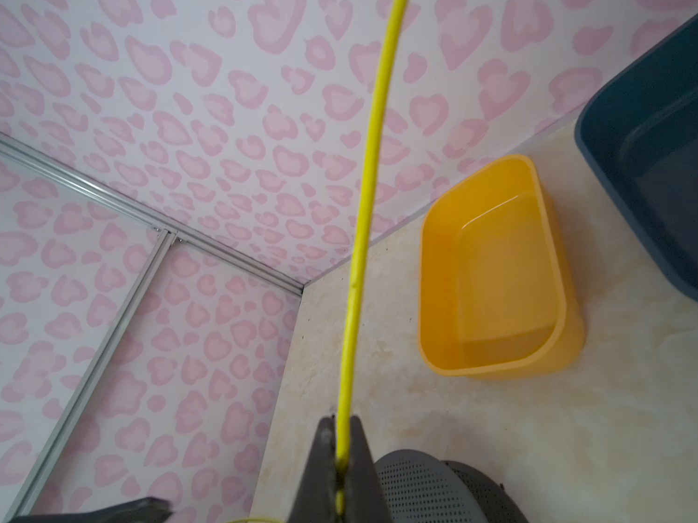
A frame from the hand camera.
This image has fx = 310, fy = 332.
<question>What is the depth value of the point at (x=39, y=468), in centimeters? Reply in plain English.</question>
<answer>The camera sees the point at (x=39, y=468) at a depth of 54.0 cm.</answer>
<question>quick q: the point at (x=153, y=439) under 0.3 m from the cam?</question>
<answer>No.</answer>
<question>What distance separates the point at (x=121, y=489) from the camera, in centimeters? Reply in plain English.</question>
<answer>In camera coordinates, the point at (x=121, y=489) has a depth of 62.2 cm.</answer>
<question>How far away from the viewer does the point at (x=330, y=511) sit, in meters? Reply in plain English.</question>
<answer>The estimated depth of the point at (x=330, y=511) from the camera is 0.062 m.</answer>
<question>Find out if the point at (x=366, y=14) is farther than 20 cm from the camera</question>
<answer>Yes.</answer>
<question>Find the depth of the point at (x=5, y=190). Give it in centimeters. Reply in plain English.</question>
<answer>The point at (x=5, y=190) is at a depth of 65.0 cm.</answer>
